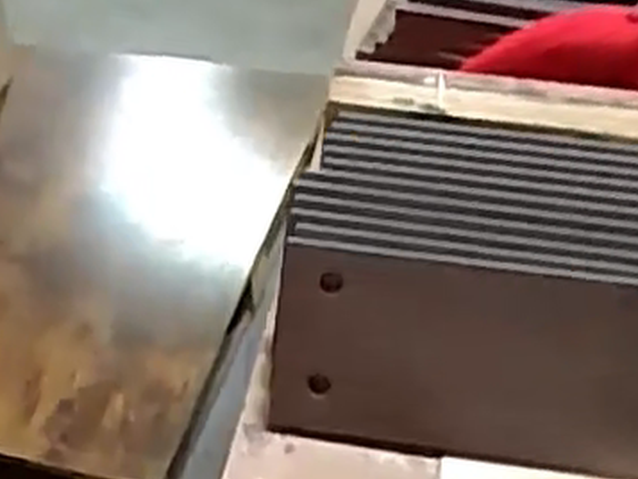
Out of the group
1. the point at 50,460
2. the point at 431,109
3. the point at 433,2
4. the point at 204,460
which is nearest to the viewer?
the point at 431,109

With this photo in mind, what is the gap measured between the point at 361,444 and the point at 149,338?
123.8 cm

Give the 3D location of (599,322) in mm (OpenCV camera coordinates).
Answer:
(162, 48, 675)

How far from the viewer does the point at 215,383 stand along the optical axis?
6.128 ft

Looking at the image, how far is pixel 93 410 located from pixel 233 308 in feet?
1.020

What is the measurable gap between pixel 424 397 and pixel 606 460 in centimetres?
11.4

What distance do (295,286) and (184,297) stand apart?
1.311 metres

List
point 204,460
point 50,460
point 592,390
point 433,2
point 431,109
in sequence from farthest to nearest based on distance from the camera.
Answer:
point 204,460 → point 50,460 → point 433,2 → point 431,109 → point 592,390

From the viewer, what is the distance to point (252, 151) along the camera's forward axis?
283.8 centimetres

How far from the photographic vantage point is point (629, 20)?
0.875 m

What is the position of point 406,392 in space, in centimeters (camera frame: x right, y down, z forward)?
(5.3, 9.3, 70.3)

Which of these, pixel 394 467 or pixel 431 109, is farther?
pixel 431 109

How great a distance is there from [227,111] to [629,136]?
2.066 metres

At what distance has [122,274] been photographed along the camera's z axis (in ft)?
6.606

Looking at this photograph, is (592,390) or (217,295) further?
(217,295)

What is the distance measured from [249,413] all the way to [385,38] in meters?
0.497

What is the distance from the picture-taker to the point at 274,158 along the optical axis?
9.158ft

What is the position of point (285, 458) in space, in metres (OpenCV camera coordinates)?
(-0.021, 0.134, 0.708)

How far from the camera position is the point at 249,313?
1.971 m

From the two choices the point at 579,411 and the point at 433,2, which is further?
the point at 433,2

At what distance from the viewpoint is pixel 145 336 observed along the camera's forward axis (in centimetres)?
191.0

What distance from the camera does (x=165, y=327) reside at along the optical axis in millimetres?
1917

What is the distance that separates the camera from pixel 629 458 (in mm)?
695
